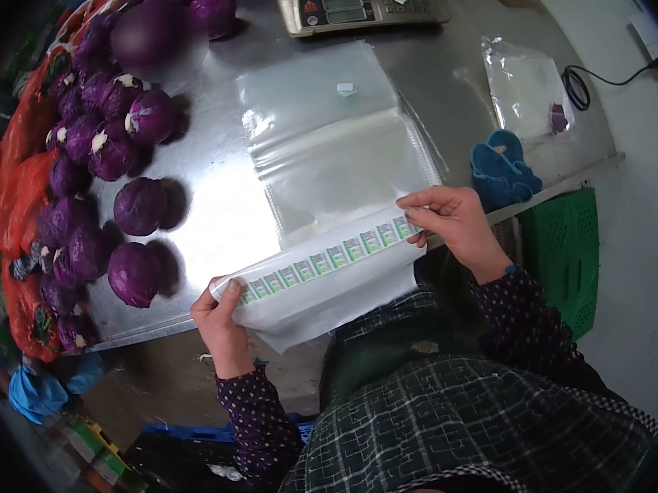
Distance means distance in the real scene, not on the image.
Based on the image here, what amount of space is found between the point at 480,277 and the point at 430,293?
0.320 meters

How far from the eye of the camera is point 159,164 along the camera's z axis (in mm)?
422

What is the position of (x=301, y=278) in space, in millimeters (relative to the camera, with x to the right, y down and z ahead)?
(-31, 37, 288)

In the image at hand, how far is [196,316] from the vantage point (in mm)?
284

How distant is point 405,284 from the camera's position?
1.413ft

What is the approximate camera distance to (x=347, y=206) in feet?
1.231

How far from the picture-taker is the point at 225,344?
0.900 feet

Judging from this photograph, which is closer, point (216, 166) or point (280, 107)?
point (280, 107)

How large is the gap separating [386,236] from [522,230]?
665mm

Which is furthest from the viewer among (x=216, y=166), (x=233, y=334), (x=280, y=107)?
(x=216, y=166)

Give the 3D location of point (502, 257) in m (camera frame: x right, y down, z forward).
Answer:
(0.193, 0.014, 0.234)

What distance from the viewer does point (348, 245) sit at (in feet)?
0.906

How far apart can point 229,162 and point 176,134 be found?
0.153 m

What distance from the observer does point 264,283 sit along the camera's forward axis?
11.39 inches

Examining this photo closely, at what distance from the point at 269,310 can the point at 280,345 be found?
14.4cm

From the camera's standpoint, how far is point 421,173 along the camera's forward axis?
14.23 inches

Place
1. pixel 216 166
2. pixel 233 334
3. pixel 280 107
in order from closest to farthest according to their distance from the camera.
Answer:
pixel 233 334, pixel 280 107, pixel 216 166

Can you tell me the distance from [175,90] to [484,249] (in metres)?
0.637

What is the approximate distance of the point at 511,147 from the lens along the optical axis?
36.7cm

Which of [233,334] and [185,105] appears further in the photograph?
[185,105]

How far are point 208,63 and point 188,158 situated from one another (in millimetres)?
219

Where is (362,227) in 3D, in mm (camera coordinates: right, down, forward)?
(37, -21, 274)
